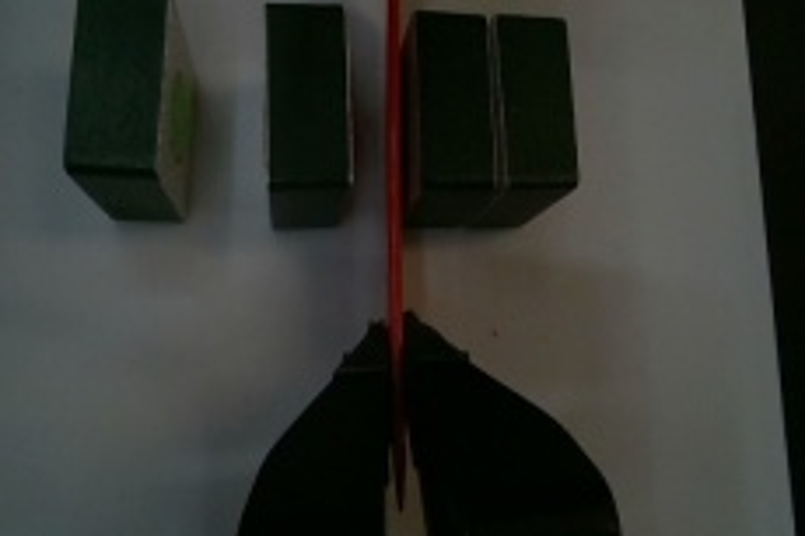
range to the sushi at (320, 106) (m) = 0.113
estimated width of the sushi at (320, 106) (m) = 0.017
